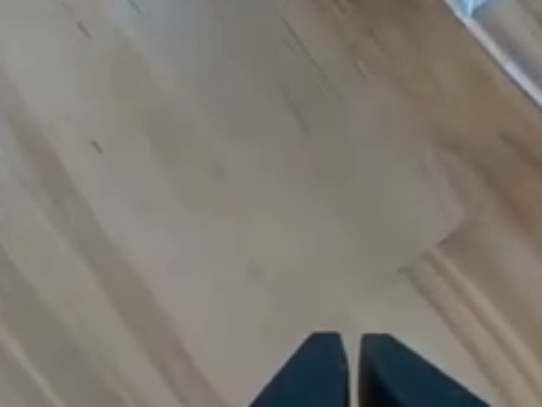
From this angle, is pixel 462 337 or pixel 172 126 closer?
pixel 462 337

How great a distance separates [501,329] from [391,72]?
0.071 metres

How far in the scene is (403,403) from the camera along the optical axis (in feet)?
0.268

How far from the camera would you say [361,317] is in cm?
19.1

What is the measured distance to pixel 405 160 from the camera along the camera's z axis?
20.0 cm

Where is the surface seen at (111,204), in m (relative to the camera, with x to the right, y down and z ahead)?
(-0.040, 0.000, 0.203)

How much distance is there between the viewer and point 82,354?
19.4 centimetres

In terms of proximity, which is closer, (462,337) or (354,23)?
(462,337)

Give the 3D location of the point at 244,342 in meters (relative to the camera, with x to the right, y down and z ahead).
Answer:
(-0.006, 0.034, 0.192)

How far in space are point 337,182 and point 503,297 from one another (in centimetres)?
4.9

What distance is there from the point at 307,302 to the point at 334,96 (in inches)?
2.13

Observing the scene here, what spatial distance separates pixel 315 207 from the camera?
199 mm

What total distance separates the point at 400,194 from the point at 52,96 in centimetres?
9.5

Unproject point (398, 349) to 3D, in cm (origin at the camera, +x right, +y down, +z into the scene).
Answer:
(1.6, 1.8, 9.9)

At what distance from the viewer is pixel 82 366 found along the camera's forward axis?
7.60 inches

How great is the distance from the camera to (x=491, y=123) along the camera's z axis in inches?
7.91

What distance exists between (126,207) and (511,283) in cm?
9.7

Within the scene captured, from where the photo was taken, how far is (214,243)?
0.199 metres

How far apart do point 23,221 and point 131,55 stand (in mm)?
52

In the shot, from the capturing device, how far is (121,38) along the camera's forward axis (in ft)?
0.707
